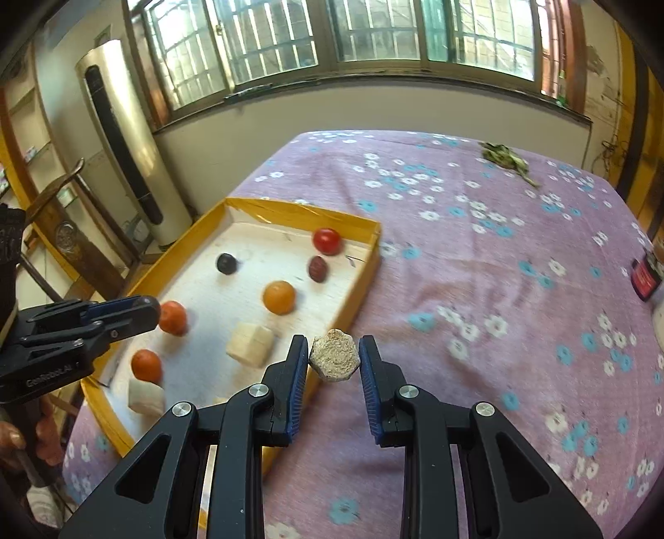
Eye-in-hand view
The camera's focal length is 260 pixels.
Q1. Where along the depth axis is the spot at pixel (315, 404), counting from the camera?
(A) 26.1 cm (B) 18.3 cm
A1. (B)

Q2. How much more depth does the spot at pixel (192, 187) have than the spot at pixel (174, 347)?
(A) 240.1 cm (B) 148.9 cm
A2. (B)

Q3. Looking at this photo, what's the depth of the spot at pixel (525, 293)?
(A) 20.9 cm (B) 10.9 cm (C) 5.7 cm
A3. (A)

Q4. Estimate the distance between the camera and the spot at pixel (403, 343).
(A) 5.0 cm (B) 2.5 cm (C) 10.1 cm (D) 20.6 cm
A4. (D)

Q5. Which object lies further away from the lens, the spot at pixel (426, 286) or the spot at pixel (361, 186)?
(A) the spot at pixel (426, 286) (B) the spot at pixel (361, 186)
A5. (B)

